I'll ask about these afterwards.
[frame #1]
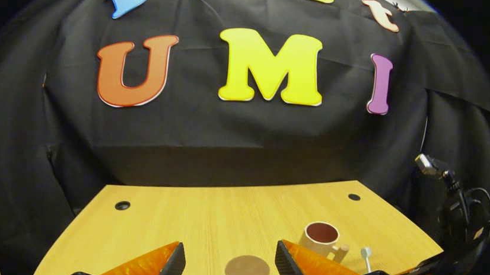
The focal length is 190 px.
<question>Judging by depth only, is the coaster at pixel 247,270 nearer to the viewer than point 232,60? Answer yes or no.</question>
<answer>Yes</answer>
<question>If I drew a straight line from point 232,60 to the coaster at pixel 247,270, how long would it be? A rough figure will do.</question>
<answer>About 24 inches</answer>
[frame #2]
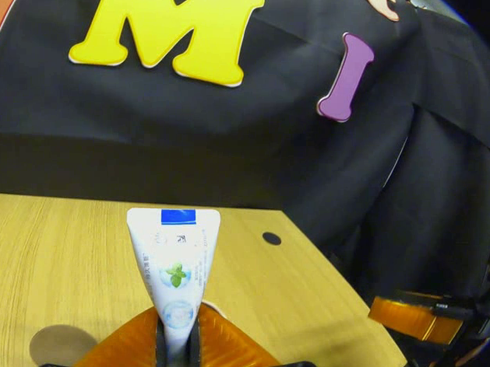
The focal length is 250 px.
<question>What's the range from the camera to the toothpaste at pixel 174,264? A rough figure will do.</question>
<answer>About 4 inches</answer>
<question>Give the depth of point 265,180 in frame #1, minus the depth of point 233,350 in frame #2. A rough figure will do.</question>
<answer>22 inches</answer>
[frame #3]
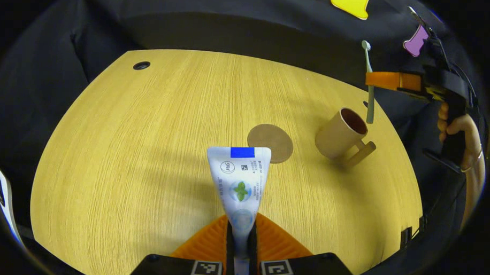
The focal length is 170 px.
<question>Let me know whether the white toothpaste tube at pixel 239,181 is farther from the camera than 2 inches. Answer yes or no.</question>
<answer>Yes</answer>
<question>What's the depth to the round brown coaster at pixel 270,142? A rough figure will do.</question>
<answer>About 13 inches</answer>
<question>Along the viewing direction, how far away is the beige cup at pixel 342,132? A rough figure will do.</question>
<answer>About 12 inches</answer>
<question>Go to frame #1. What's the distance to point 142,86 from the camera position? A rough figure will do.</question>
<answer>About 21 inches</answer>
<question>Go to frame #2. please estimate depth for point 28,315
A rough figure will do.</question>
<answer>About 7 inches</answer>
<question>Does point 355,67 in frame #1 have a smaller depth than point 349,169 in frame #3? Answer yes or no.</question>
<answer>No</answer>
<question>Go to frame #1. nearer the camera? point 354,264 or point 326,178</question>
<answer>Point 354,264</answer>
